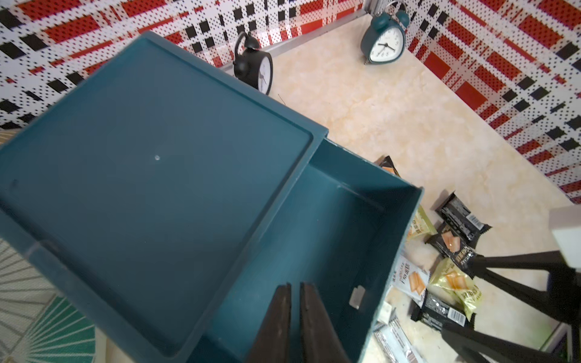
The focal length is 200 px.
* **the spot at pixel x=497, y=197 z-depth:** 15.6 in
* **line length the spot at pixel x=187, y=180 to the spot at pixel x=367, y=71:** 19.6 in
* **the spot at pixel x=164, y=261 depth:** 5.2 in
